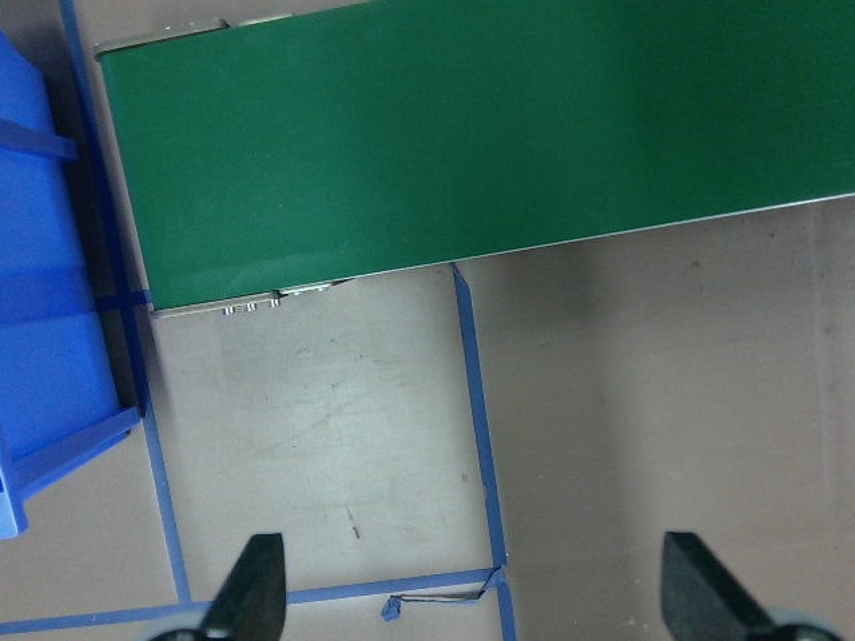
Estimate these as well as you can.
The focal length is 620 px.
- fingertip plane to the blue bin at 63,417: 22.0 cm.
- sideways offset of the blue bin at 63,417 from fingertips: Left by 24.2 cm.
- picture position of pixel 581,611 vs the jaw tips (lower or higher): Lower.
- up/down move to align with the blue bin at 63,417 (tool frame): Down by 2.6 cm.
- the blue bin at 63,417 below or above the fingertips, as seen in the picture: Above.
